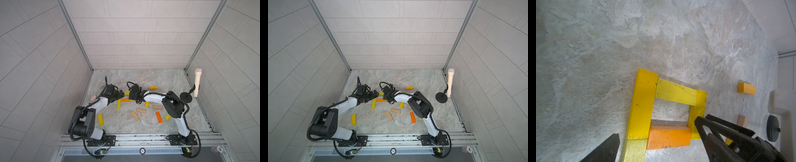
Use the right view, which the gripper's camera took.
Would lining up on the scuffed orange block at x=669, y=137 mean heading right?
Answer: Yes
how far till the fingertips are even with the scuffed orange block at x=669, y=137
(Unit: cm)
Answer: The scuffed orange block at x=669, y=137: 3.1cm.
